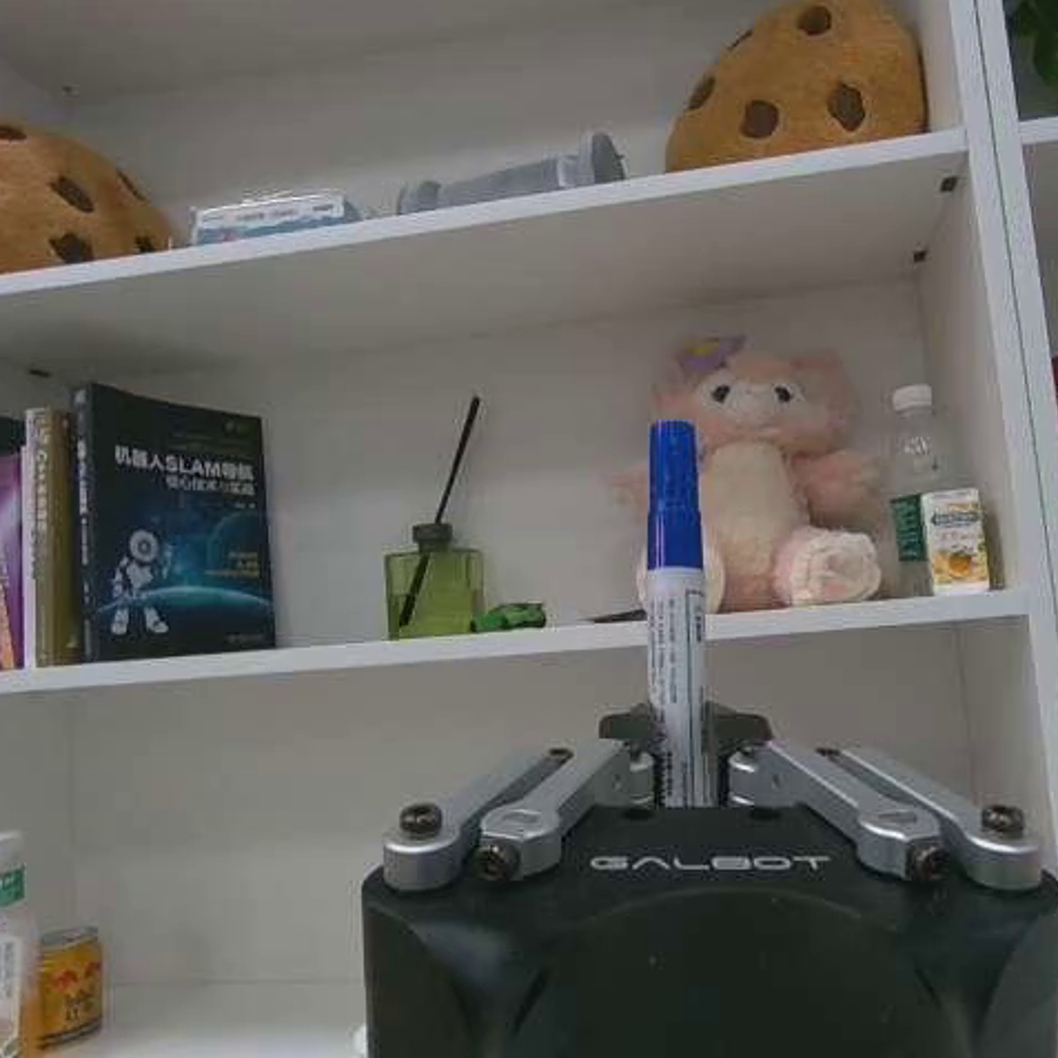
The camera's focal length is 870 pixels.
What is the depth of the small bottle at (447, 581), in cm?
87.0
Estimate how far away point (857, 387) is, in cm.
85.0
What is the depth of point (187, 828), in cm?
90.9
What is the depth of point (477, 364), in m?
0.906
